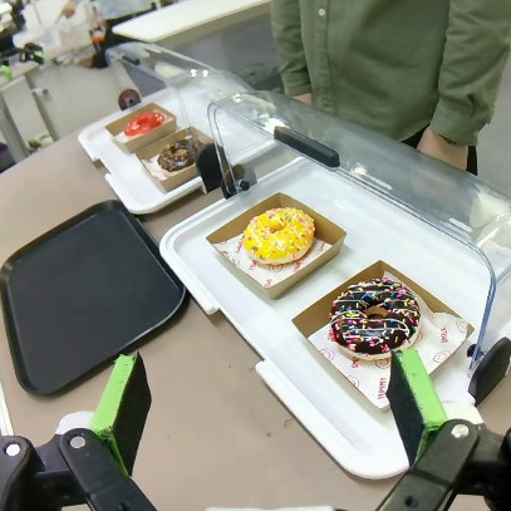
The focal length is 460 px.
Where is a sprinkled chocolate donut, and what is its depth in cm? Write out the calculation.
Position in the image: (376, 315)
Endpoints: (330, 318), (419, 318)
Size in pixels = 419 - 330 = 89 px
Real size ≈ 8.9 cm
Distance = focal length * real size / size in pixels = 460 * 8.9 / 89 = 46.0 cm
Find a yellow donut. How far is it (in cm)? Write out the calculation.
Position in the image: (278, 235)
Endpoints: (244, 236), (313, 236)
Size in pixels = 313 - 244 = 69 px
Real size ≈ 9.1 cm
Distance = focal length * real size / size in pixels = 460 * 9.1 / 69 = 60.7 cm
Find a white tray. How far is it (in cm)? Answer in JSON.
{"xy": [359, 435], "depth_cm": 37.4}
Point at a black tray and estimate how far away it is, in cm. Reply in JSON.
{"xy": [88, 288], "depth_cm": 60.8}
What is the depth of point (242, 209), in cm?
66.6
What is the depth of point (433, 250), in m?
0.55
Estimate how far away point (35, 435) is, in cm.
42.7
